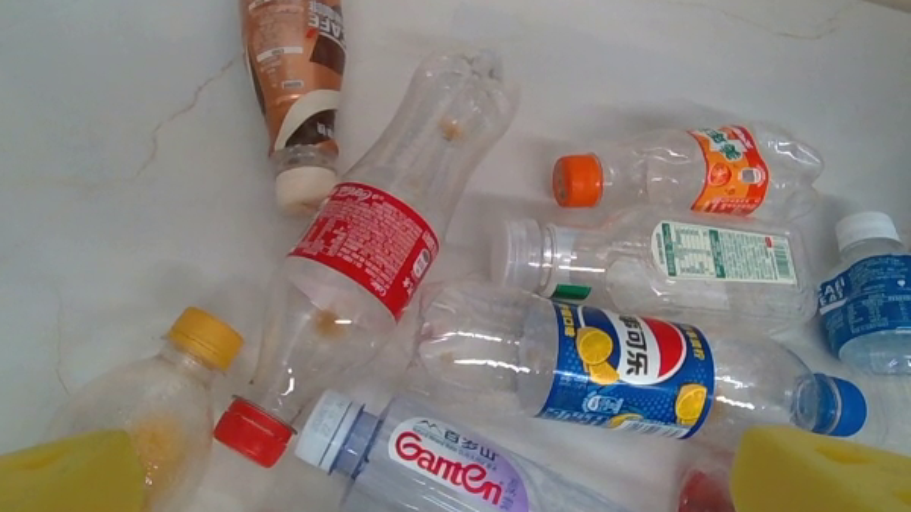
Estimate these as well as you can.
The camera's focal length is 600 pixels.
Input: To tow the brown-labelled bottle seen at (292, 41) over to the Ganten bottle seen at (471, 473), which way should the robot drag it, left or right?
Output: right
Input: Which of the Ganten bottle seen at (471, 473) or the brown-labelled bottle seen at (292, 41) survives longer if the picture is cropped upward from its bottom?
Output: the brown-labelled bottle
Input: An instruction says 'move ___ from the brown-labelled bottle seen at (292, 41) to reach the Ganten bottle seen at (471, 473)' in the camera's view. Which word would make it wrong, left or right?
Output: left
